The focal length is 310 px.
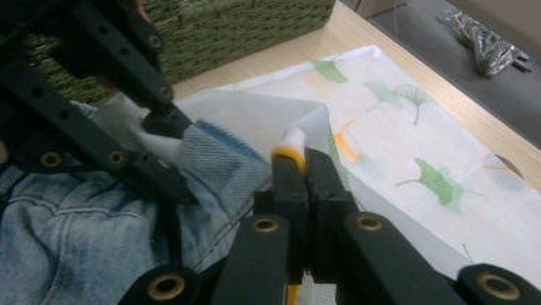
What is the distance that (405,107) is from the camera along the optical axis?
367 millimetres

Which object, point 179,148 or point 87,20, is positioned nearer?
point 87,20

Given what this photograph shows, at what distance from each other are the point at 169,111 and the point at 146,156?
33 millimetres

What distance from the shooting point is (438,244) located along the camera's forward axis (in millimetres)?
269

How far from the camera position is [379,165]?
30.8 centimetres

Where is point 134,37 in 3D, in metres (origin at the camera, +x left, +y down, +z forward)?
(0.058, -0.049, 0.130)

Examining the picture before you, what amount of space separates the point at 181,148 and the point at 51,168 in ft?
0.168

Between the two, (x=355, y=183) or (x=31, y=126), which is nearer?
(x=31, y=126)

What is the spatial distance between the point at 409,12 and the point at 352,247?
2.252 meters

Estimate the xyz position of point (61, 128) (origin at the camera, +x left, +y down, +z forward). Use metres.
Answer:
(0.075, -0.009, 0.110)

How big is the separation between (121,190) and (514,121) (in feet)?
6.250

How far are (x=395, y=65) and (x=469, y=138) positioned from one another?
13.0 centimetres

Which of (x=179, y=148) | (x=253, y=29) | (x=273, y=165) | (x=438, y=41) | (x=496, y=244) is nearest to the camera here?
(x=273, y=165)

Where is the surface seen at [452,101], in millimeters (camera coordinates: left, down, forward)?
(-233, -66, 395)

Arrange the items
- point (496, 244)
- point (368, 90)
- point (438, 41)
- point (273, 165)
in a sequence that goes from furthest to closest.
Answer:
point (438, 41) → point (368, 90) → point (496, 244) → point (273, 165)

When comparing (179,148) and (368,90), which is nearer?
(179,148)

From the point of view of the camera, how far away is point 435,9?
203.8 cm

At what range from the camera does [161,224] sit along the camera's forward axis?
0.147m

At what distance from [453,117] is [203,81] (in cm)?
30.1

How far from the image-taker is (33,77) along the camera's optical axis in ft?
0.333

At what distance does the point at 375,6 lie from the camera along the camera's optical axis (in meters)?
1.745

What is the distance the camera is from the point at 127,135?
0.154m

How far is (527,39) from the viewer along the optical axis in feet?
3.995
